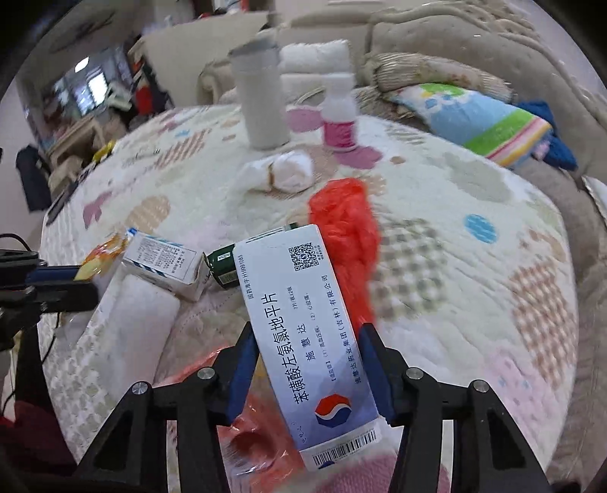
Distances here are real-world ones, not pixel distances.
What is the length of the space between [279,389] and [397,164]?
0.916ft

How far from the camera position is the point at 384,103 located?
695 millimetres

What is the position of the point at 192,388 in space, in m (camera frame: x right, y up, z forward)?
(-0.038, -0.040, 0.064)

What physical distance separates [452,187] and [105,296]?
16.51 inches

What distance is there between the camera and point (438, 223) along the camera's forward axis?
199 millimetres

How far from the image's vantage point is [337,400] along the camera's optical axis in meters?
0.09

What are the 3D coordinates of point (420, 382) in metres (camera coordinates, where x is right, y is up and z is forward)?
(0.040, -0.039, 0.067)

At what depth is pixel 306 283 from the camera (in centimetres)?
10.5

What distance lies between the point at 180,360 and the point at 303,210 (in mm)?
172

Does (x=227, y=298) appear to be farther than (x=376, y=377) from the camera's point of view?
Yes

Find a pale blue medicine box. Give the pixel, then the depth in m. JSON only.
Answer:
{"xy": [304, 338], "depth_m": 0.098}

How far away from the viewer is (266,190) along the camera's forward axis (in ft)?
0.78

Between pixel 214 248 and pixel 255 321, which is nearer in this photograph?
pixel 255 321

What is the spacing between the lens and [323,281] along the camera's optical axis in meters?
0.11

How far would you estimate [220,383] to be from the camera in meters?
0.07

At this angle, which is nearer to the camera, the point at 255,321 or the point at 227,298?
the point at 255,321

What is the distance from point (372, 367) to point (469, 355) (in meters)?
0.10

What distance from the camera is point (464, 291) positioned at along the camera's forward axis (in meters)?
0.16
